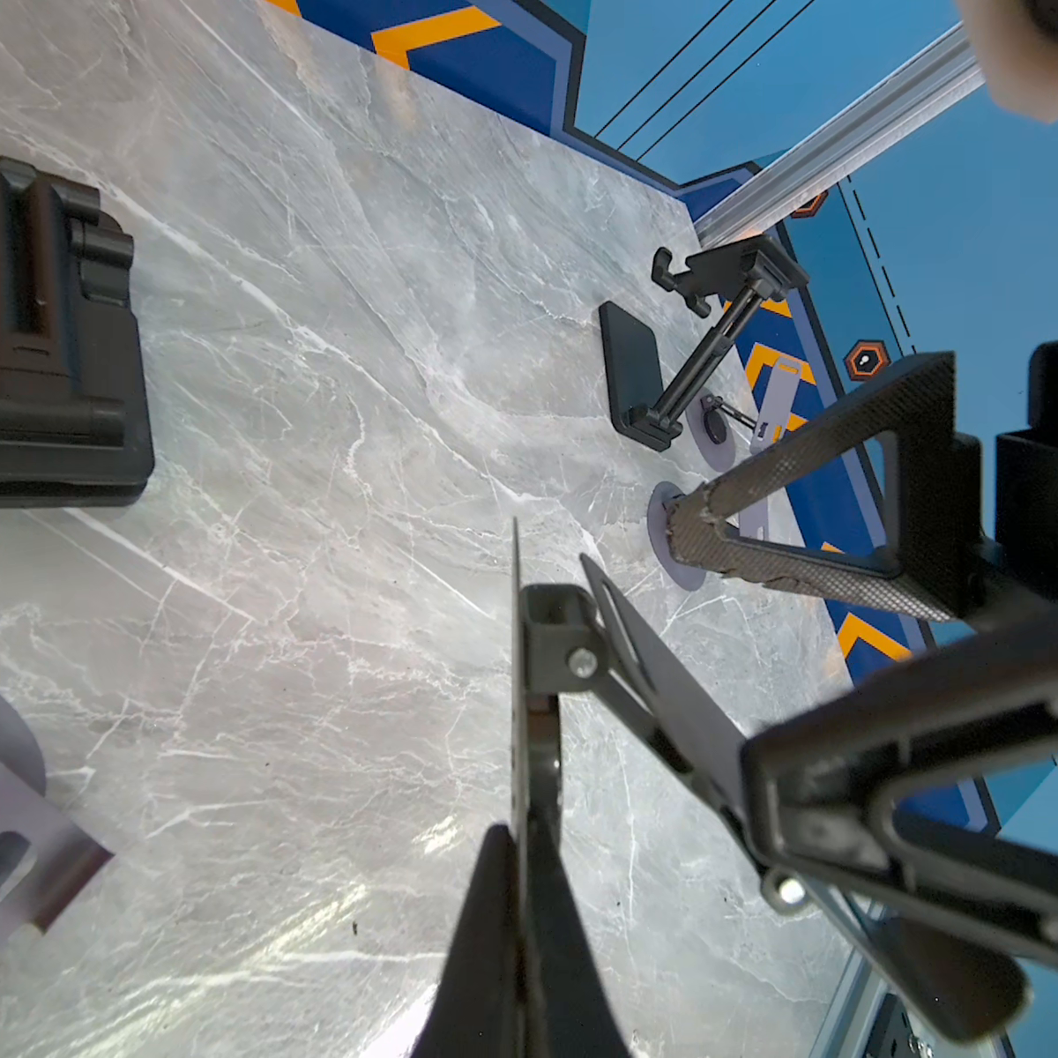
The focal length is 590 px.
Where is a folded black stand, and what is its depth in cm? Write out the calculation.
Position in the image: (5, 338)
Opposite edges: (9, 158), (17, 506)
Size in pixels = √((17 − 9)² + (506 − 158)²) = 348 px
Real size ≈ 11.1 cm
Distance from the camera = focal length × real size ÷ size in pixels = 590 × 11.1 ÷ 348 = 18.8 cm
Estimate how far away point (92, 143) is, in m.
0.251
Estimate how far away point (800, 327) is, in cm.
70.3
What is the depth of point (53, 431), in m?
0.188
